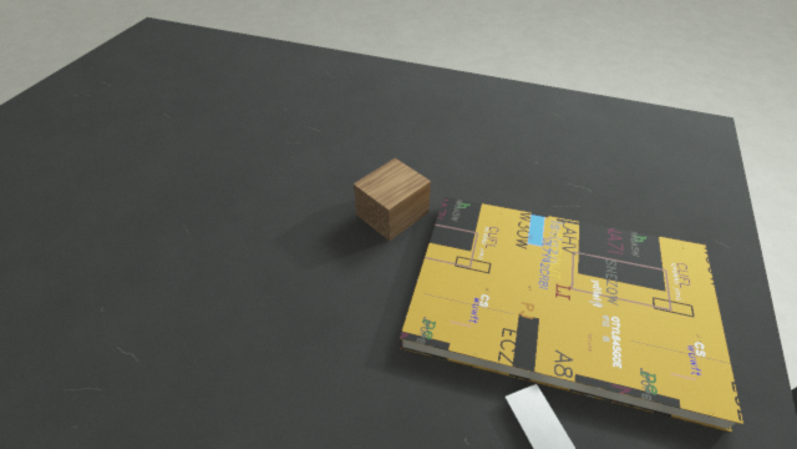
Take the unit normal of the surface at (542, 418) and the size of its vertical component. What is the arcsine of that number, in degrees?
90 degrees

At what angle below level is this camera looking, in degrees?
47 degrees

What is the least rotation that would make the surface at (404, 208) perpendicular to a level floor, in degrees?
1 degree

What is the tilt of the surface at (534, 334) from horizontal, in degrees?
0 degrees

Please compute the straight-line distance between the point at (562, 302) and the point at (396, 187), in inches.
7 inches

